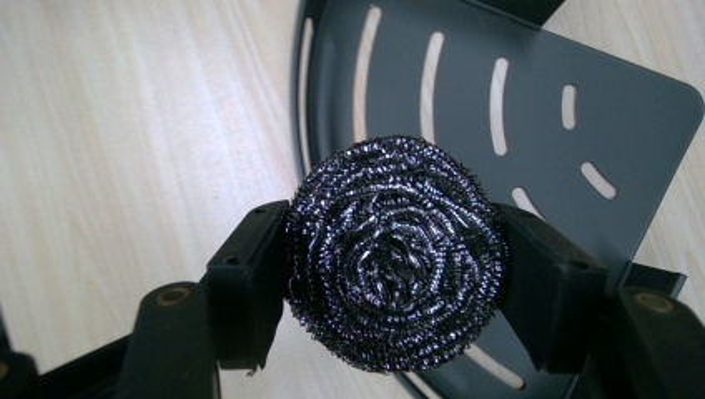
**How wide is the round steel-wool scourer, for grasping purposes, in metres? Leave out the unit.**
0.047

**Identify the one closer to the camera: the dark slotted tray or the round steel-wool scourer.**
round steel-wool scourer

